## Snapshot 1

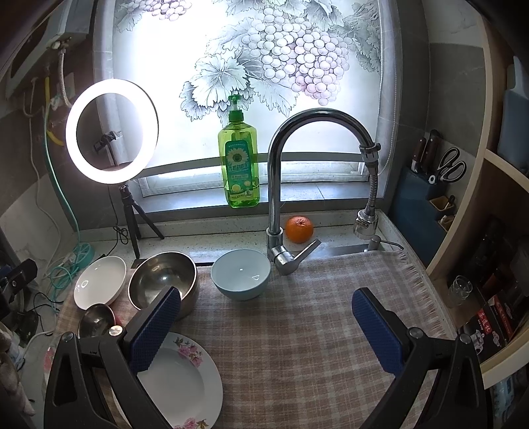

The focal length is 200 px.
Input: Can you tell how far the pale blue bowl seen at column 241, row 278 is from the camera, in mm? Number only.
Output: 395
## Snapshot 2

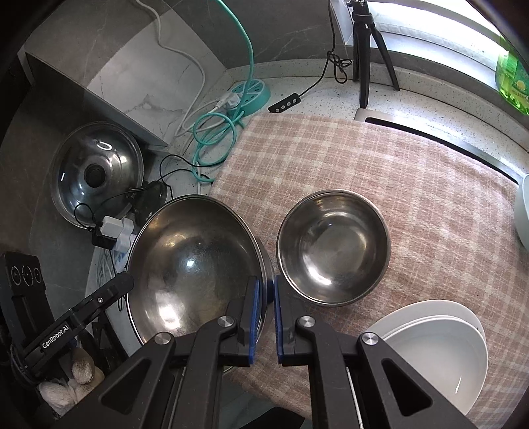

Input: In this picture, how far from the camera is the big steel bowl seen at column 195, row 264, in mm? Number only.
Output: 177
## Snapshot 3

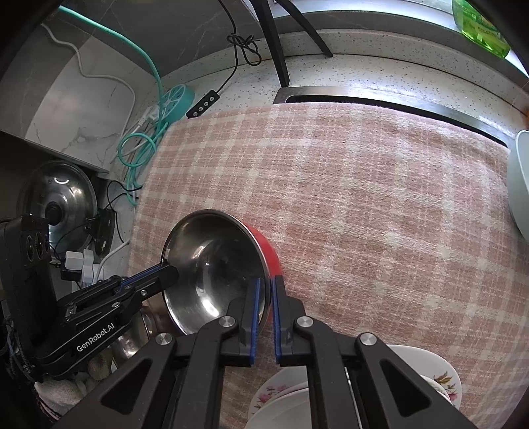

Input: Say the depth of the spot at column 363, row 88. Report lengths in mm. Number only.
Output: 202
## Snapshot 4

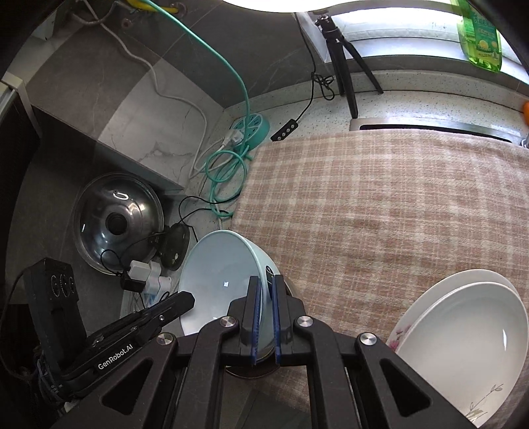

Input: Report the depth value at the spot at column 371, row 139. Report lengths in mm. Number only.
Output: 267
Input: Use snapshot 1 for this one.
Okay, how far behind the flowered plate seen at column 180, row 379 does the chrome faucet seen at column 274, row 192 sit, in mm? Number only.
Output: 122
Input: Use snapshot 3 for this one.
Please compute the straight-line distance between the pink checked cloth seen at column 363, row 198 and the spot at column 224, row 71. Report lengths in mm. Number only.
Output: 401
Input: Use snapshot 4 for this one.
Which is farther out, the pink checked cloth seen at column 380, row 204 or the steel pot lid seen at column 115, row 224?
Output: steel pot lid
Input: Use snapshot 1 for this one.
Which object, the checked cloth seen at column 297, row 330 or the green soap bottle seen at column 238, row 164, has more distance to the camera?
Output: green soap bottle
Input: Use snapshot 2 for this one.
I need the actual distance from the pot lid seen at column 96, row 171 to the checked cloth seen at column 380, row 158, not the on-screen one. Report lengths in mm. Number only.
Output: 602
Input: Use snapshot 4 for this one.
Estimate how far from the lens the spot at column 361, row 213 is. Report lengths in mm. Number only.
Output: 244
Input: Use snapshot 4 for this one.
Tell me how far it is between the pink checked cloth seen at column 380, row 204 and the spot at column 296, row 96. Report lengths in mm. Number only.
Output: 366
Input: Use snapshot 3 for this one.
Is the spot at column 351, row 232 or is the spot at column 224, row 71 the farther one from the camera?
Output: spot at column 224, row 71
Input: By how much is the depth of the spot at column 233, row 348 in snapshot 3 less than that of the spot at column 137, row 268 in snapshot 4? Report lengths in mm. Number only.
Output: 365
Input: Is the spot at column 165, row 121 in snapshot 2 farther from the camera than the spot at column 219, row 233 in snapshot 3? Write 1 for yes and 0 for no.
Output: 1
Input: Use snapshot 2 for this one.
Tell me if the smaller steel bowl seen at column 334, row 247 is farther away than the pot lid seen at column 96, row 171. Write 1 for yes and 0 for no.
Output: 0
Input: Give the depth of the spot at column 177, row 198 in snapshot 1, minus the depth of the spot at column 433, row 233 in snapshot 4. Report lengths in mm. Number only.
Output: 419
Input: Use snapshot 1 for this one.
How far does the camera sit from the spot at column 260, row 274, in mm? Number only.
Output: 383
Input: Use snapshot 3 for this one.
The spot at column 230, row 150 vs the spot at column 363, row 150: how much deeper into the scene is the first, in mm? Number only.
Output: 67
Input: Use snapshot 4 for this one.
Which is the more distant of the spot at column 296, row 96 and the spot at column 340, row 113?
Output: spot at column 296, row 96
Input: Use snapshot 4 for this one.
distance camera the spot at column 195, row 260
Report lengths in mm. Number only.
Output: 182
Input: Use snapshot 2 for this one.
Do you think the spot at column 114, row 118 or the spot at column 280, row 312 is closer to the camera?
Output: spot at column 280, row 312
